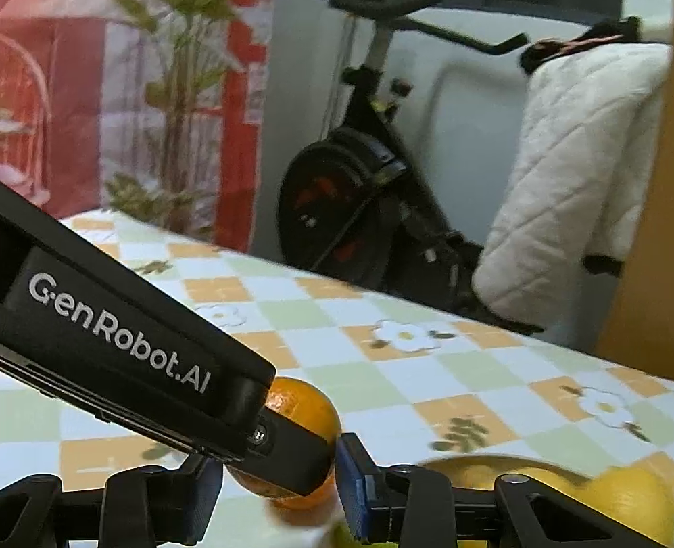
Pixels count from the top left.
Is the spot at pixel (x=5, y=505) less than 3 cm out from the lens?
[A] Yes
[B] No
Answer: B
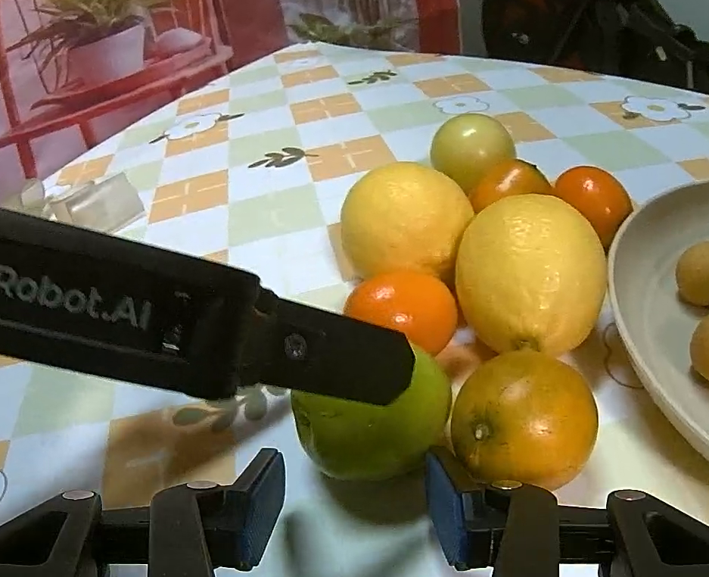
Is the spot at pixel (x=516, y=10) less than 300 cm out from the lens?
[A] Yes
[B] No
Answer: A
